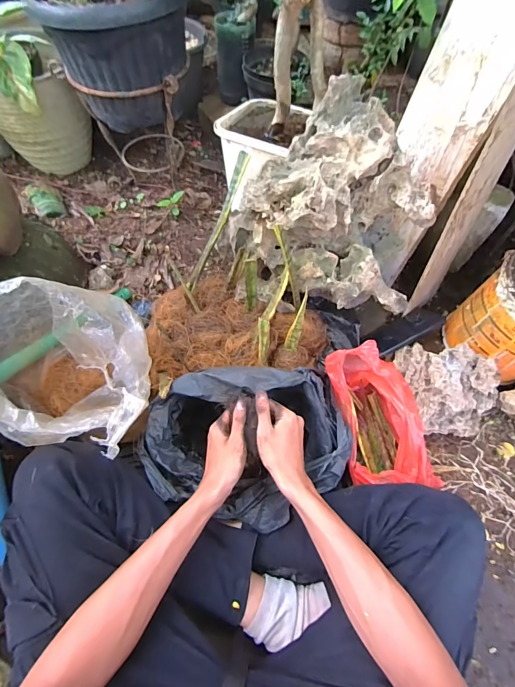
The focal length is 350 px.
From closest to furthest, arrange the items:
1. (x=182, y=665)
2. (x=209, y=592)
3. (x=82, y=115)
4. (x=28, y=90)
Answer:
(x=182, y=665), (x=209, y=592), (x=28, y=90), (x=82, y=115)

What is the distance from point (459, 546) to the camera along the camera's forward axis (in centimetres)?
44.4

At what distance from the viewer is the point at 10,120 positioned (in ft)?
2.591

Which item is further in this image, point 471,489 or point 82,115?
point 82,115

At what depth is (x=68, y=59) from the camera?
0.628 meters

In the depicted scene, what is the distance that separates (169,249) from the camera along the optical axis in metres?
0.854

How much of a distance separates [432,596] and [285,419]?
0.898 feet

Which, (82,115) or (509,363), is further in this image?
(82,115)

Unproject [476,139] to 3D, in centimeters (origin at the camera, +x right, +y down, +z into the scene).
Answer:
(33.9, -31.6, 54.5)

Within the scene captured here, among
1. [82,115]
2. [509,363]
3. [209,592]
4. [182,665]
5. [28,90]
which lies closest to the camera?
[182,665]

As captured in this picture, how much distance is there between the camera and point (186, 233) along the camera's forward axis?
875mm

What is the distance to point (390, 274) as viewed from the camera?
77.7cm

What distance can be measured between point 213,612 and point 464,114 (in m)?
0.840

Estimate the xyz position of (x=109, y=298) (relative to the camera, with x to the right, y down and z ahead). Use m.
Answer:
(-0.239, -0.073, 0.570)

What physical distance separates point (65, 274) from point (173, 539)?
547mm

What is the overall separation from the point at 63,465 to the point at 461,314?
27.61 inches

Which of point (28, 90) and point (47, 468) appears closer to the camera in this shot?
point (47, 468)

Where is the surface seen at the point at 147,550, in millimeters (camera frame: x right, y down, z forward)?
(-134, 252, 430)

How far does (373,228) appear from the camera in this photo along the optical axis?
0.681 m

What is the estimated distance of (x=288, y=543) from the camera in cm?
54.5

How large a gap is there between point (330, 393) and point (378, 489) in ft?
0.590

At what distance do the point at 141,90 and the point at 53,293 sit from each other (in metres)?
0.474

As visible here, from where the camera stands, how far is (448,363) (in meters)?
0.624
